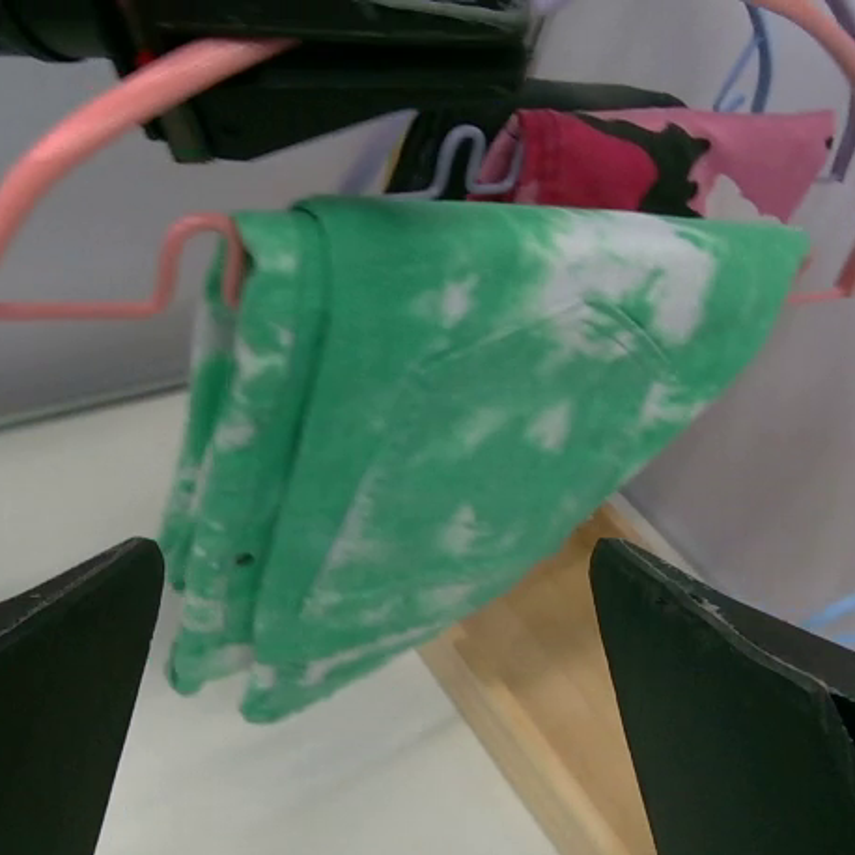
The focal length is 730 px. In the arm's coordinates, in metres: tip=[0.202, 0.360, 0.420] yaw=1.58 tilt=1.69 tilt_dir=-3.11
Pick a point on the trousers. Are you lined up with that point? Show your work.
Trousers: at (448, 430)
Spot straight below the gripper: below the picture
Error right in the picture ≈ 0.042 m
Error up in the picture ≈ 0.114 m
Picture right, in the arm's axes = (cos(yaw), sin(yaw)) = (cos(1.58), sin(1.58)) = (-0.009, 1.000)
Picture up, in the arm's axes = (-sin(yaw), cos(yaw)) = (-1.000, -0.009)
Move = error right * picture right + error up * picture up = 0.042 * (-0.009, 1.000) + 0.114 * (-1.000, -0.009) = (-0.114, 0.041) m
Goal = tip + move = (0.202, 0.360) + (-0.114, 0.041) = (0.088, 0.401) m
Distance to move = sqrt((-0.114)^2 + 0.041^2) = 0.121 m
Lined up (within 0.02 m)? 0.121 >= 0.02, so no
